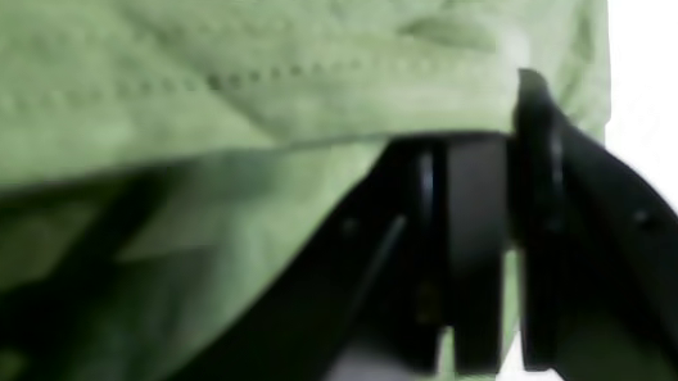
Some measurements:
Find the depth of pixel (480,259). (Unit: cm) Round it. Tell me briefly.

It's 10 cm away.

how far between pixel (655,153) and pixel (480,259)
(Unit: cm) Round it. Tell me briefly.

~17 cm

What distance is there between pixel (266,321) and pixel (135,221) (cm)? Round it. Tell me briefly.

Roughly 10 cm in a straight line.

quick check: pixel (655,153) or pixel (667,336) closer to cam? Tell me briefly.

Pixel (667,336), it seems.

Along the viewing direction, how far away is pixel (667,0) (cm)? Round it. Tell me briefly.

24 cm from the camera.

